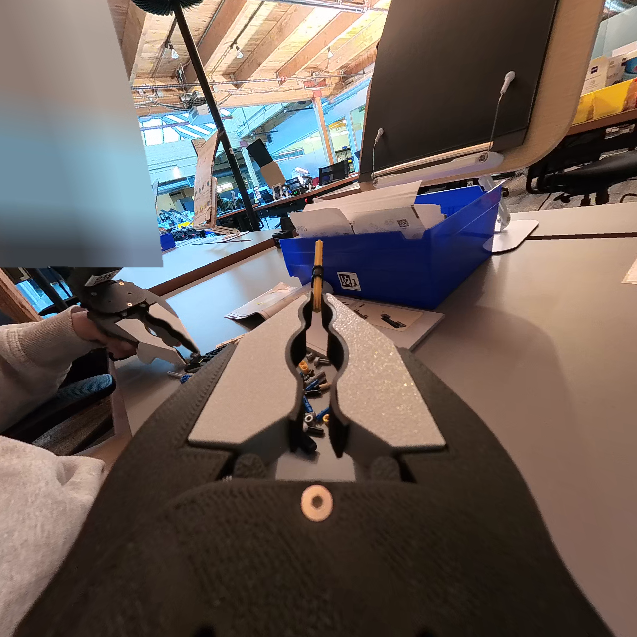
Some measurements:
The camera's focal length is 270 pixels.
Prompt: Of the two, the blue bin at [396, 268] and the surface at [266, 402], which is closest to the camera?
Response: The surface at [266, 402]

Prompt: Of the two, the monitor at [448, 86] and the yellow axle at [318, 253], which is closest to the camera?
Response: The yellow axle

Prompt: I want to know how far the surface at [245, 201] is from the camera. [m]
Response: 1.776 m

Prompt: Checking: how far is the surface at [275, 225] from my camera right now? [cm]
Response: 492.3 cm

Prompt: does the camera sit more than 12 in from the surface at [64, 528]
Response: No

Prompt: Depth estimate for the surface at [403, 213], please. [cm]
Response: 28.0 cm

